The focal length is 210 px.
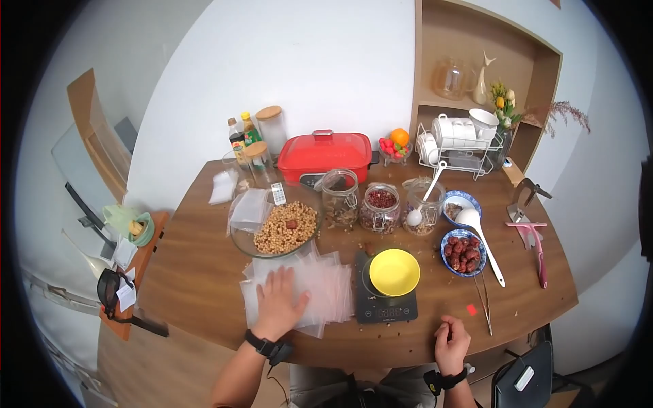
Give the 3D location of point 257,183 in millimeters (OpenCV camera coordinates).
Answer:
(-310, -95, 778)

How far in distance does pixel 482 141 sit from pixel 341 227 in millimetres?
570

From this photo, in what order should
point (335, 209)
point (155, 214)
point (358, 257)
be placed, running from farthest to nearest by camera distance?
point (155, 214), point (335, 209), point (358, 257)

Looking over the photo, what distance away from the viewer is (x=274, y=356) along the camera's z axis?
34.2 centimetres

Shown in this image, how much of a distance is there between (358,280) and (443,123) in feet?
1.816

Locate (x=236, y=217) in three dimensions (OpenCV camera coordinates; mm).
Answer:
(-303, 30, 586)

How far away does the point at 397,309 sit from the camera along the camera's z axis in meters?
0.433

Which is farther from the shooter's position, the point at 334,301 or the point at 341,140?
the point at 341,140

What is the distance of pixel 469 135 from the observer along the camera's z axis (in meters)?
0.571

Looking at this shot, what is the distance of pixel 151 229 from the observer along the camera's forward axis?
96.4cm

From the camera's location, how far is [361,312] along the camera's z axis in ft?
1.447

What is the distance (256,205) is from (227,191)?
209mm

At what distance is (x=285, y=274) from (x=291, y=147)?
451 mm

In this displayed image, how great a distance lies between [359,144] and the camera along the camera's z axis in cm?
71.1

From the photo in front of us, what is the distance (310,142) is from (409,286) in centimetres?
56.1

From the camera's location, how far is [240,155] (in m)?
0.775

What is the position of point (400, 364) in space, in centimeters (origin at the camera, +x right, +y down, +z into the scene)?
(15.5, 37.8, 38.5)

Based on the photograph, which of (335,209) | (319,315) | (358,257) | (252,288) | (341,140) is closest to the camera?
(319,315)

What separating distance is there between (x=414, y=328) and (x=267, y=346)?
32.7 cm

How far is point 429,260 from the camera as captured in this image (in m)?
0.519

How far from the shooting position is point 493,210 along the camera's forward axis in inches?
23.94

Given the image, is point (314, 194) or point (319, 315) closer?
point (319, 315)
